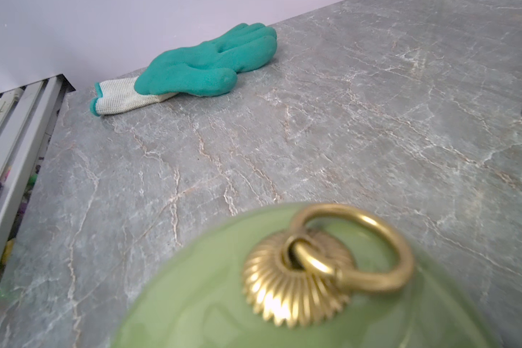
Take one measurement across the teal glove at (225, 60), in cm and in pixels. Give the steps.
Physical size ≈ 17.0 cm
Edge pixels: (139, 93), (276, 42)
Apparent size = sqrt((276 - 139)^2 + (93 - 42)^2) = 146 px
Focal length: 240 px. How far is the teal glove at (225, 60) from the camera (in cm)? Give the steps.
Distance from the camera = focal length * physical size / apparent size = 240 * 17.0 / 146 = 27.9 cm
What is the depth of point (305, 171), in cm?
18.7
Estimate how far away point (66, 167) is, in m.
0.229
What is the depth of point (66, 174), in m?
0.224
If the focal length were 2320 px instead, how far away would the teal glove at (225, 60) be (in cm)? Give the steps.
Distance from the camera = focal length * physical size / apparent size = 2320 * 17.0 / 146 = 270.1 cm
